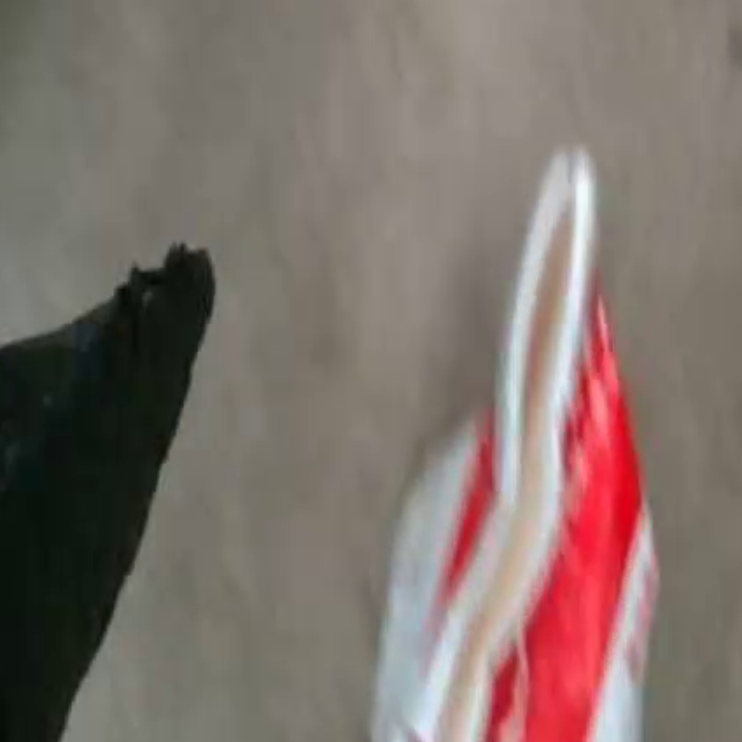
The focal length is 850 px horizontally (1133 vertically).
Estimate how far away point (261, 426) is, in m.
0.28
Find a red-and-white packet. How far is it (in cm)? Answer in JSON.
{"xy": [524, 555], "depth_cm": 19.4}
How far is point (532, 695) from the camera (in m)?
0.24
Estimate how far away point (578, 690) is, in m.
0.24
